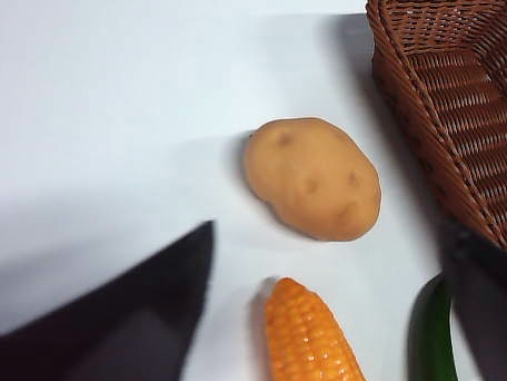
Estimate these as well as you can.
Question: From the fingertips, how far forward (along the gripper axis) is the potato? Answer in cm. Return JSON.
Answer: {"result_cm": 14.9}

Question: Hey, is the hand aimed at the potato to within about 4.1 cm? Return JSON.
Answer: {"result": false}

